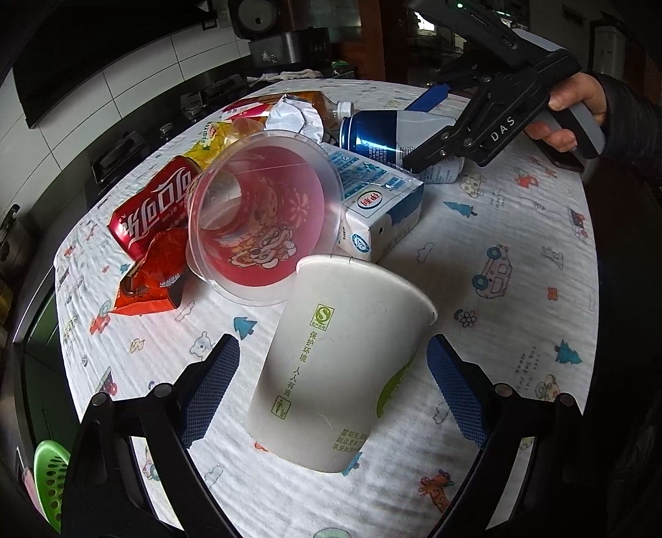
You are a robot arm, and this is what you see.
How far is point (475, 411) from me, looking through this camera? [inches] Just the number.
2.5
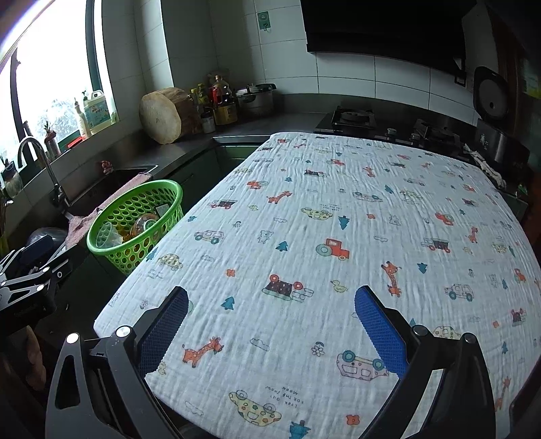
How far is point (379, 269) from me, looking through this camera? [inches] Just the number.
9.3
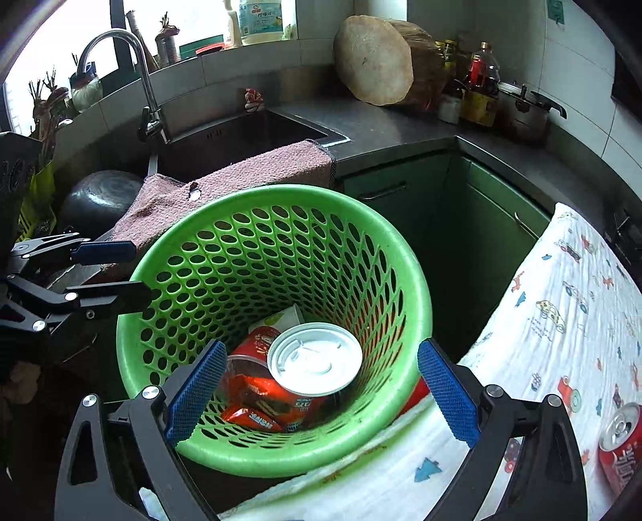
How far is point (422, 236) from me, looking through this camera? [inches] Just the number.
27.6
